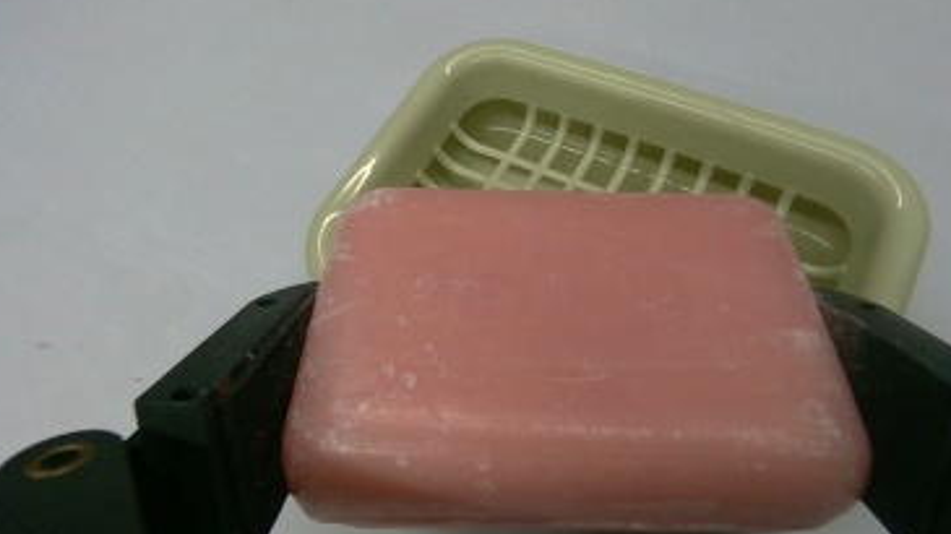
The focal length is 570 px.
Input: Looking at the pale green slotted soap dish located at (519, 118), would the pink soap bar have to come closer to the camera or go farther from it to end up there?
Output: Farther
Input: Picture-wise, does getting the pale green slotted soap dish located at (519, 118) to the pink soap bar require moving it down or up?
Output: Down
